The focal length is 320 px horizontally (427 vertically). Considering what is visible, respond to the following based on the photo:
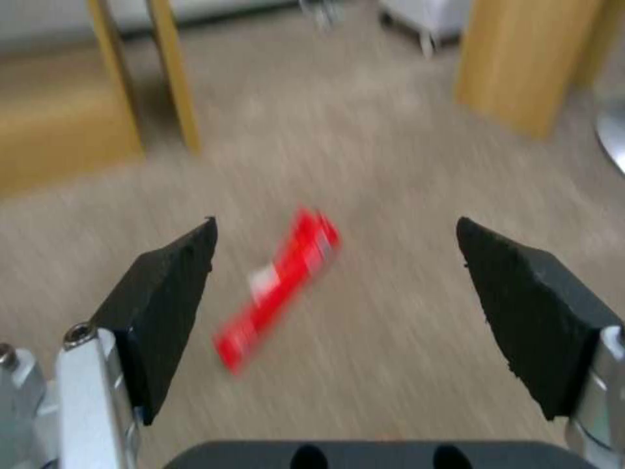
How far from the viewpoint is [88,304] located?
43.4 centimetres

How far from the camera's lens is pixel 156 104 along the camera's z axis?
0.776 meters

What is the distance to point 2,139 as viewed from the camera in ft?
1.836

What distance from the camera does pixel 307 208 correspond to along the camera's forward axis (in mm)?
552

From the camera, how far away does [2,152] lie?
22.31 inches

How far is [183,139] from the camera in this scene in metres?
0.676
